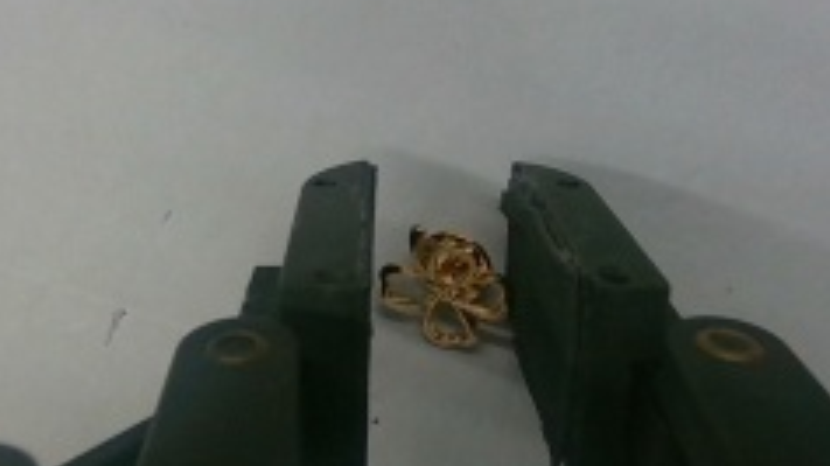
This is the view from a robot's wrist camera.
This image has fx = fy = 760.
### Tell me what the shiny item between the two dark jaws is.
It is a small gold-coloured ornament made of looped metal, like a charm or piece of jewellery.

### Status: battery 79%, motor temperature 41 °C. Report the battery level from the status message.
79%

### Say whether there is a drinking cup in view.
No, there isn't.

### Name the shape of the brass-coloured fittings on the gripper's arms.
Round, like rings.

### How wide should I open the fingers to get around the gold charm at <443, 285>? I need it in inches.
Roughly 0.7 in

